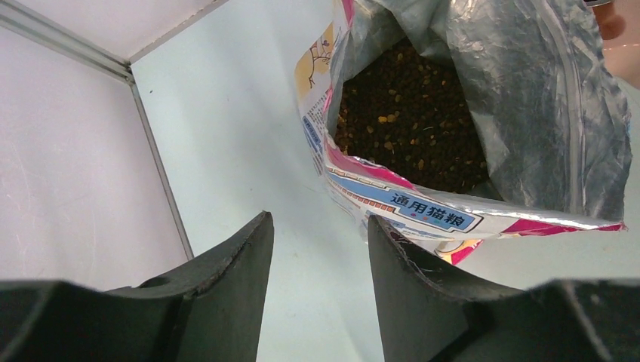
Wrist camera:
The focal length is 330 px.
Relative to the camera, the surface at [96, 197] sits at a depth of 0.488 m.
In this image, the depth of the surface at [95, 246] is roughly 0.453 m.
The surface at [183, 116] sits 0.592 m from the camera.
